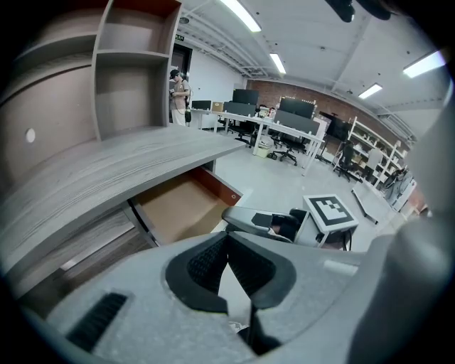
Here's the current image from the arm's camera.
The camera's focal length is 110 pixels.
The estimated depth of the drawer @ 181,211 from the camera is 24.0 cm.
Of the two, the point at 182,97 and the point at 131,166, the one nearest the camera is the point at 131,166.
By my estimate, the point at 180,174 is 29.3 cm from the camera.
Measured from the camera, the point at 269,158 sits behind the point at 270,221 by 236.8 cm.
Seen from the camera, the point at 266,179 lies at a depth of 169.4 cm.
